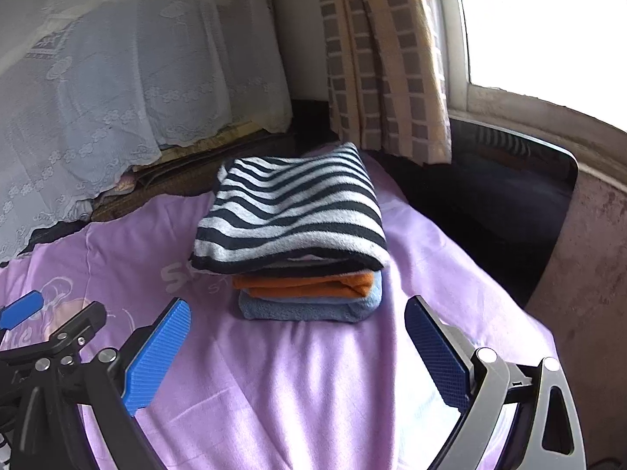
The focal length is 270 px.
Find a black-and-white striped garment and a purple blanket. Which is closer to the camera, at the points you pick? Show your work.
Black-and-white striped garment: at (283, 217), depth ≈ 27.6 cm
Purple blanket: at (256, 405), depth ≈ 22.5 cm
Depths: 22.5 < 27.6
Closer: purple blanket
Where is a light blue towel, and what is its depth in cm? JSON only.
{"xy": [343, 309], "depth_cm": 30.9}
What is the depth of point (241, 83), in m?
0.765
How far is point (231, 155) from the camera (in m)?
0.814
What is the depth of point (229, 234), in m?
0.258
